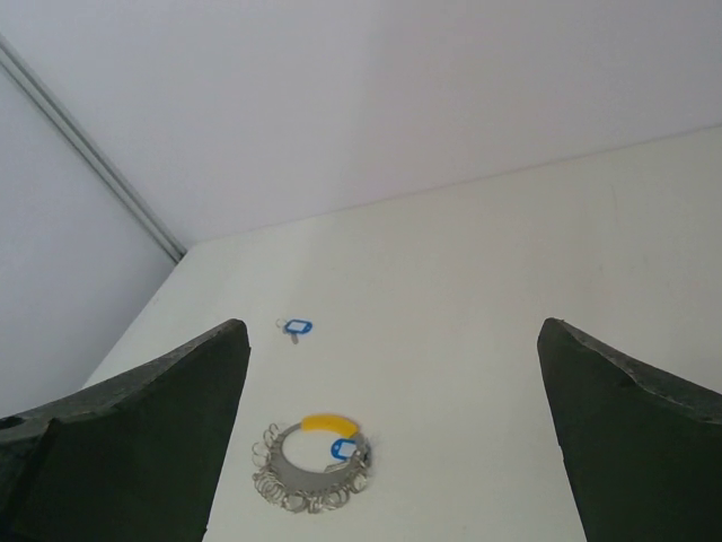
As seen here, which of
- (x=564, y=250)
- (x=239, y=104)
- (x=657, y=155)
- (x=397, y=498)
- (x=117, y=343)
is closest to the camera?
(x=397, y=498)

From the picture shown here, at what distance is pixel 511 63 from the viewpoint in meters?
0.667

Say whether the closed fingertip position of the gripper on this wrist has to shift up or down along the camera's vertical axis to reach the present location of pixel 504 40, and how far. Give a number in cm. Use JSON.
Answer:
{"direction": "up", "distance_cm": 33.3}

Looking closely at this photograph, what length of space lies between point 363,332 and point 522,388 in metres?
0.237

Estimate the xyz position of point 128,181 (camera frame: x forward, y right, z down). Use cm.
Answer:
(105.4, -48.7, -18.8)

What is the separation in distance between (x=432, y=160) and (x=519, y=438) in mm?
503

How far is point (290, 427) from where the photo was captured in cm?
58.6

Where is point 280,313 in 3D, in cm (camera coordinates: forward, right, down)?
(77.2, -12.5, 6.6)

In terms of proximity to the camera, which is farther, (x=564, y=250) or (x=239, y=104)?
(x=239, y=104)

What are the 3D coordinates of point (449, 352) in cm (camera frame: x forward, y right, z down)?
(56.1, 10.4, 9.5)

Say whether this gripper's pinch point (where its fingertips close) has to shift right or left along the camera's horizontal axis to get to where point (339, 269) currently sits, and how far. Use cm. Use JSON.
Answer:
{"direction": "left", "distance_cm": 4.4}

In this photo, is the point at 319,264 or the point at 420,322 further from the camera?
the point at 319,264

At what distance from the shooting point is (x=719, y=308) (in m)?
0.445

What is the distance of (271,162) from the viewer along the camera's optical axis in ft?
2.993

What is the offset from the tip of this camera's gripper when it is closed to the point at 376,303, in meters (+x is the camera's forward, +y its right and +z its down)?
(0.537, 0.013, 0.028)

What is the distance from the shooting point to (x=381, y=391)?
0.565 m

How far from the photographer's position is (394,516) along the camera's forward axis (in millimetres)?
447

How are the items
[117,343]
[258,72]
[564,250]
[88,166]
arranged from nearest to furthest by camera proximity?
1. [564,250]
2. [258,72]
3. [117,343]
4. [88,166]

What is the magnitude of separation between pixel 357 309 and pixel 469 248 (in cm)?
18.2

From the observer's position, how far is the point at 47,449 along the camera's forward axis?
0.066m

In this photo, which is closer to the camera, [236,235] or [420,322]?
[420,322]

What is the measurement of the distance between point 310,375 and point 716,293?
0.473 meters

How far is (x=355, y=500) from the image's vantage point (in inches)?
18.76

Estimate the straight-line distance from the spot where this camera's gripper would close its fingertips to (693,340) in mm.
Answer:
420

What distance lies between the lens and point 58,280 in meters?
0.937

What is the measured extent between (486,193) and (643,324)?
0.352 meters

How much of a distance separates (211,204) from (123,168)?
19.1cm
